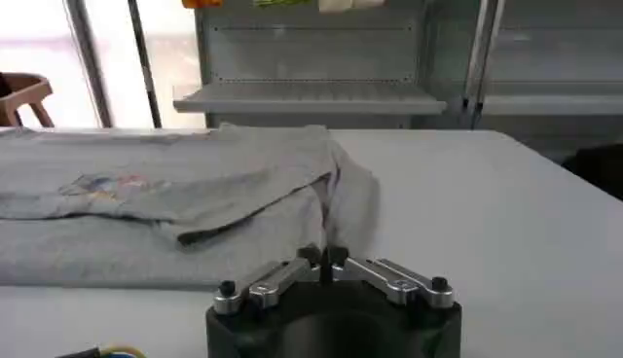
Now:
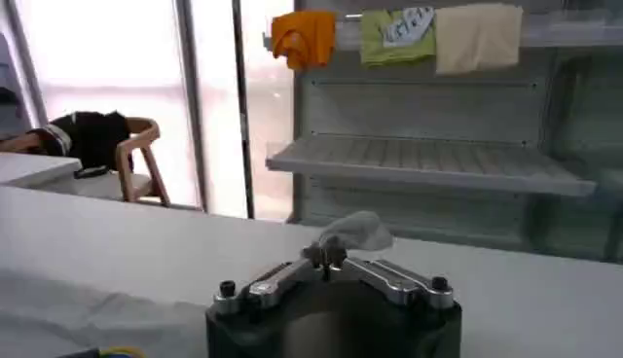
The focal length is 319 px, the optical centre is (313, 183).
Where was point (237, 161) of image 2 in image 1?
[146, 117]
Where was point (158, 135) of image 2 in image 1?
[50, 91]
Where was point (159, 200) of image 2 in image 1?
hidden
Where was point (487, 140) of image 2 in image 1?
[375, 78]
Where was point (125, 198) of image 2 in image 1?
hidden
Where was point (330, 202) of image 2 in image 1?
hidden
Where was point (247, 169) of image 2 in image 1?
[154, 109]
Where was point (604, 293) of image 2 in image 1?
[403, 139]
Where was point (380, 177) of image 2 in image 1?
[281, 110]
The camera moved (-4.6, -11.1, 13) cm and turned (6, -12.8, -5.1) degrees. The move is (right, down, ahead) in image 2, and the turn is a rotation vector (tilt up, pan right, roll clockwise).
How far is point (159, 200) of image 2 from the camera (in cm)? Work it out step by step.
Same point in image 1: hidden, so can't triangulate
Depth: about 164.6 cm
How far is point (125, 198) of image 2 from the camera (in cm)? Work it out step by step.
Same point in image 1: hidden, so can't triangulate
Depth: about 135.0 cm
